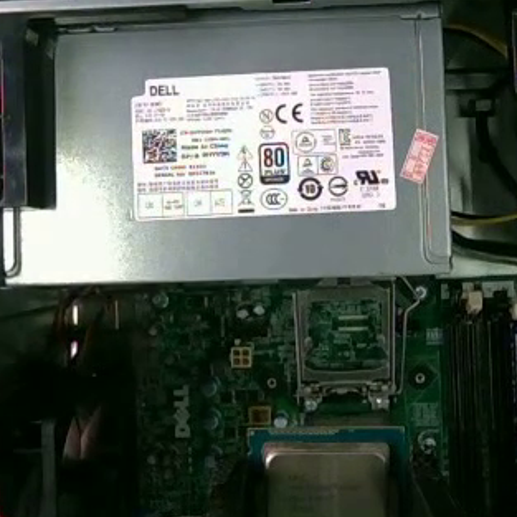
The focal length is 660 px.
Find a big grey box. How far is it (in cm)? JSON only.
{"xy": [243, 144], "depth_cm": 19.4}
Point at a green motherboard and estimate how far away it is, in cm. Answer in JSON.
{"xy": [195, 375], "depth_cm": 33.2}
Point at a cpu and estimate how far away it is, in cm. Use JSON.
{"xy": [324, 512], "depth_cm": 15.4}
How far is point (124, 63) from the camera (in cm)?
19.6
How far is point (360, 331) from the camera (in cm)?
33.0
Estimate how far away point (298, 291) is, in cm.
33.0
